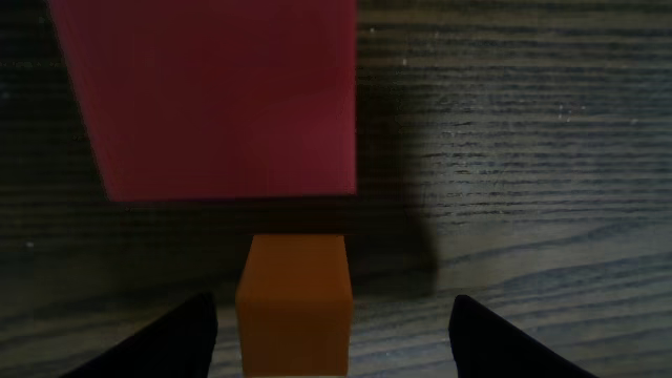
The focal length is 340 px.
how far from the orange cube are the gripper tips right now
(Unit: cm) 2.7 cm
